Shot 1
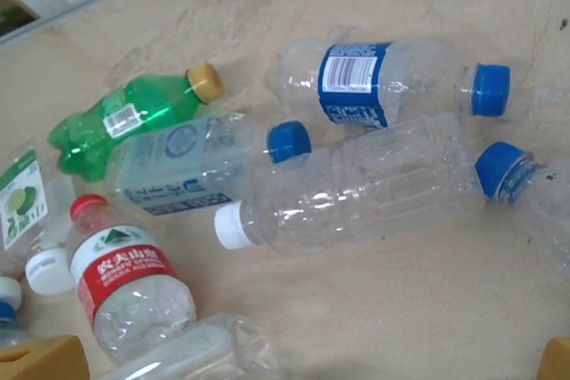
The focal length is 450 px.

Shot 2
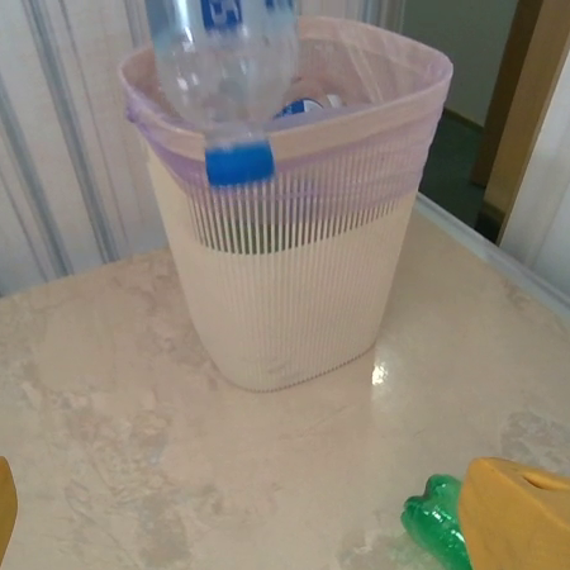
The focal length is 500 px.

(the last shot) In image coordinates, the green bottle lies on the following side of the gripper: right.
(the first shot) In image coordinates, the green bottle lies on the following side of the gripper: left.
